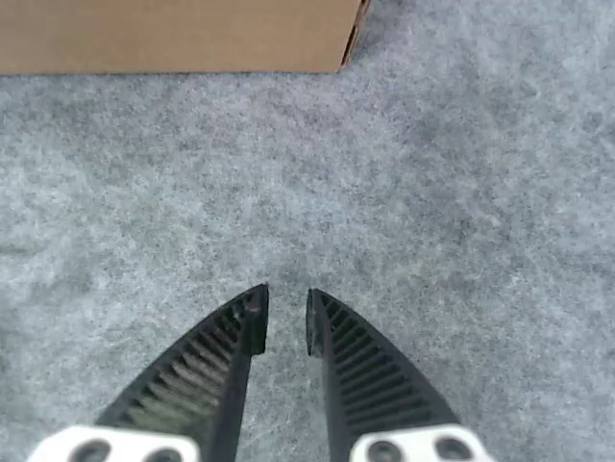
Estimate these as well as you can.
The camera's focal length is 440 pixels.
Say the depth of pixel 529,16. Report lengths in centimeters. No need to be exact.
About 18 cm

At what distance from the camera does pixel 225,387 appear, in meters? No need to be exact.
About 0.09 m

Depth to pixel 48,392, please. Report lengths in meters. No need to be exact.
About 0.15 m

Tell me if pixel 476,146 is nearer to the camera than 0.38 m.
Yes

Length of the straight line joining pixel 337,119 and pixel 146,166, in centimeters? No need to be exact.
About 8 cm

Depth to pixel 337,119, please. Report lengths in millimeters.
About 171 mm

